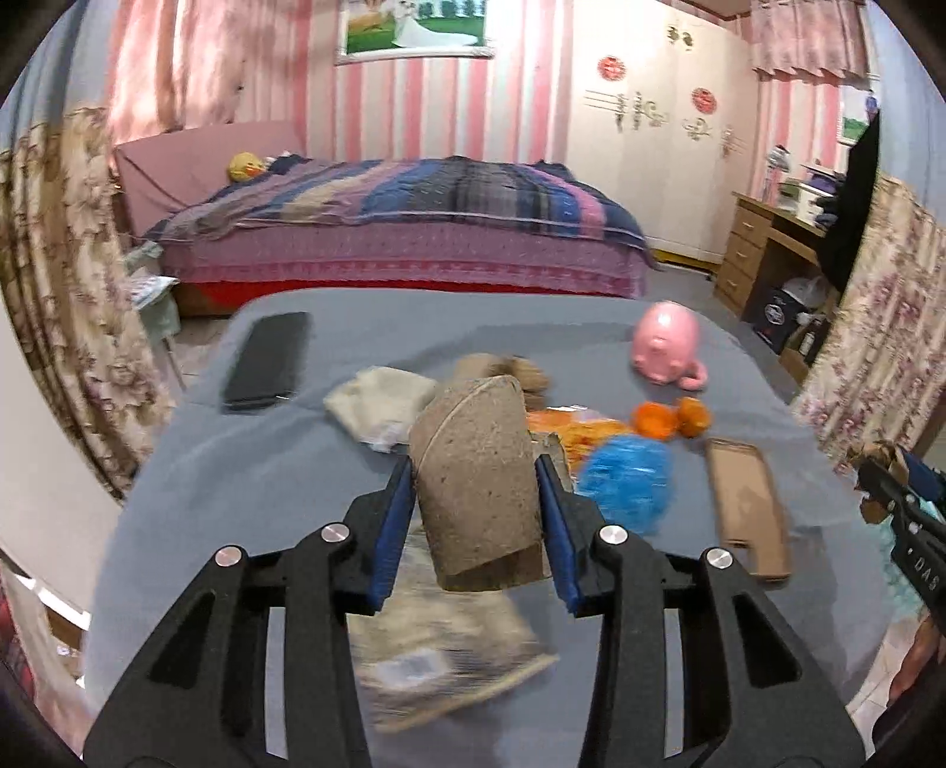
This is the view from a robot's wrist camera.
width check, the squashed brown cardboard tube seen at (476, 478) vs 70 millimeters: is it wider no
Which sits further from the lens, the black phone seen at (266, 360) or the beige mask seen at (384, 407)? the black phone
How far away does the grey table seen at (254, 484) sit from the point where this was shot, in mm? around 239 millimeters
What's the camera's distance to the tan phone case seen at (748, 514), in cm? around 22.8 centimeters
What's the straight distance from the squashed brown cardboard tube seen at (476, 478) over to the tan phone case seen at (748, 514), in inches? around 11.0 inches
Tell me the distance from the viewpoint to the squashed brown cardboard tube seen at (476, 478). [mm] around 99 millimeters
